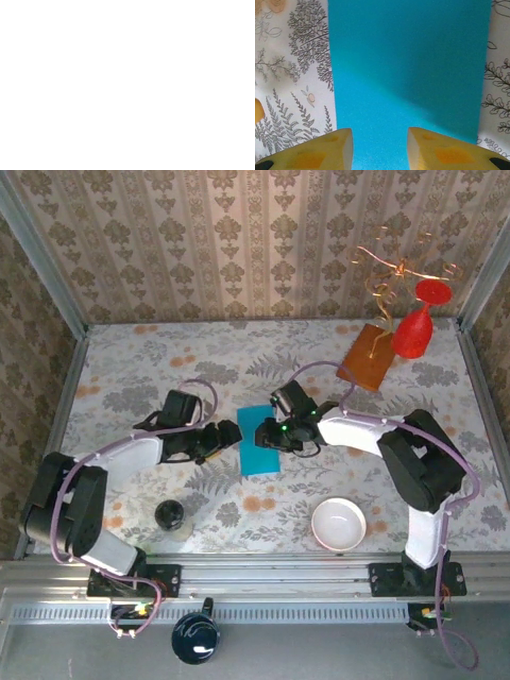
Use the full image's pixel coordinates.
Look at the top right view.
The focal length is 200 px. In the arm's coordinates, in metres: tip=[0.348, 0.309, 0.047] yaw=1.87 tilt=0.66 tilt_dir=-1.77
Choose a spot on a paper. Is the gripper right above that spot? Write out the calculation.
Paper: pixel (412, 29)
Going straight down, the gripper lands at: (410, 114)
Error right in the image ~ 0.002 m
Error up in the image ~ 0.048 m
Image right, in the arm's axes = (cos(yaw), sin(yaw)) = (cos(1.87), sin(1.87)) = (-0.295, 0.956)
Image up, in the arm's axes = (-sin(yaw), cos(yaw)) = (-0.956, -0.295)
Move = error right * image right + error up * image up = 0.002 * (-0.295, 0.956) + 0.048 * (-0.956, -0.295) = (-0.046, -0.012) m
Target = tip + move = (0.348, 0.309) + (-0.046, -0.012) = (0.302, 0.297) m
Length of the move = sqrt((-0.046)**2 + (-0.012)**2) = 0.048 m
Lined up (within 0.02 m)? 0.048 >= 0.02, so no
